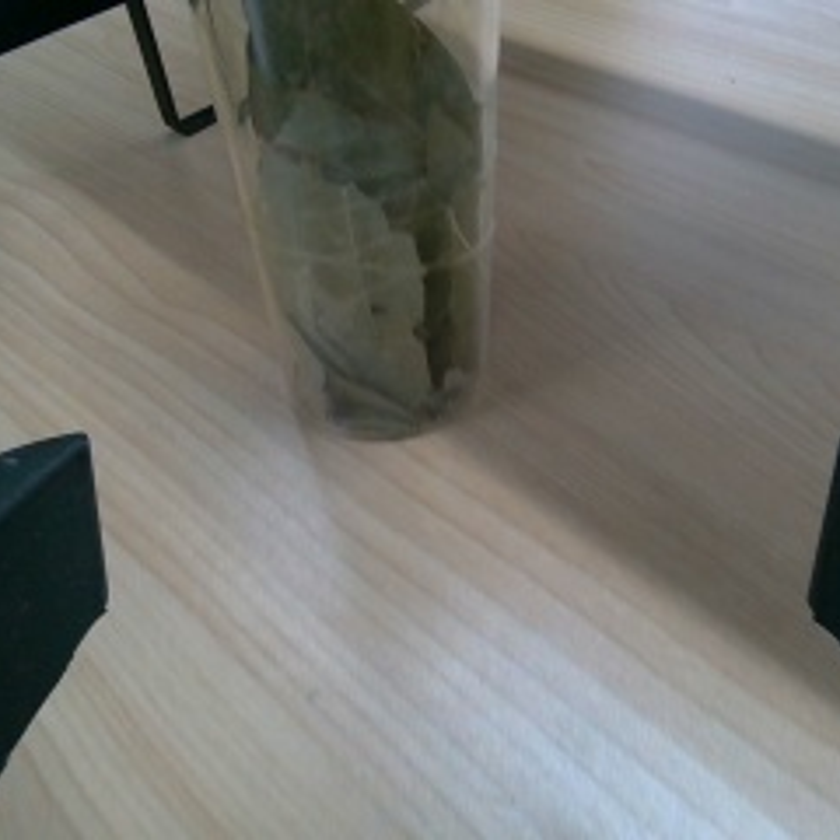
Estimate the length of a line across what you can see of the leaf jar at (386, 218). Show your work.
True size ≈ 6.0 cm
Edge pixels: (246, 218), (491, 218)
Apparent size = 491 - 246 = 245 px
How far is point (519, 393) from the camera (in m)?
0.234
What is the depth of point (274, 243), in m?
0.186
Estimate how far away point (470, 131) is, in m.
0.171
